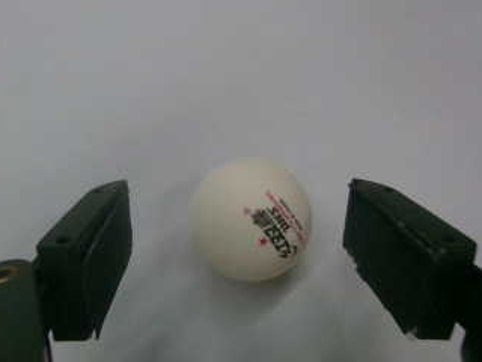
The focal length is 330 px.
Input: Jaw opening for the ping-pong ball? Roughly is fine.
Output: Roughly 0.04m
